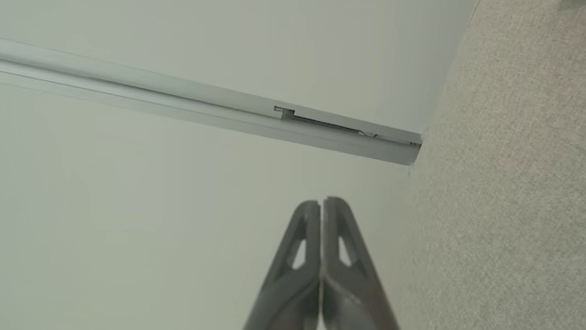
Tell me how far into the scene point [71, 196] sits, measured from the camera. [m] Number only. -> 0.604
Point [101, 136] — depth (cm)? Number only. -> 57.0
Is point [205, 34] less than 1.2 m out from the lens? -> Yes.
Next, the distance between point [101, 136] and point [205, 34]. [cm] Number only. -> 19.1
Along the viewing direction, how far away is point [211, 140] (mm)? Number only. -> 584
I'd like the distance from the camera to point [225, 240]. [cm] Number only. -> 64.9
